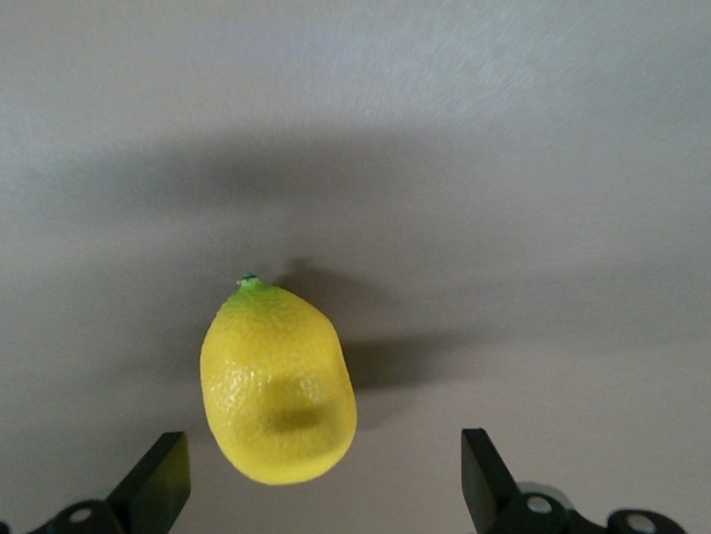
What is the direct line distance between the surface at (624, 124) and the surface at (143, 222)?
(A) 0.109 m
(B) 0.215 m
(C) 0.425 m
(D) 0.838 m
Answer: B
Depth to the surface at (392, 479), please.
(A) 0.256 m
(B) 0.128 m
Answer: A
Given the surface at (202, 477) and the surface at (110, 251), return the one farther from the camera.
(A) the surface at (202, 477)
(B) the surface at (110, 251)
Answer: A
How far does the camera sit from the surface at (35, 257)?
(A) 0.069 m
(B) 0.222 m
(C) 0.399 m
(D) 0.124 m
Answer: B
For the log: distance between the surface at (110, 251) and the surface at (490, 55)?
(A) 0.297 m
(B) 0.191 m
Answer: B
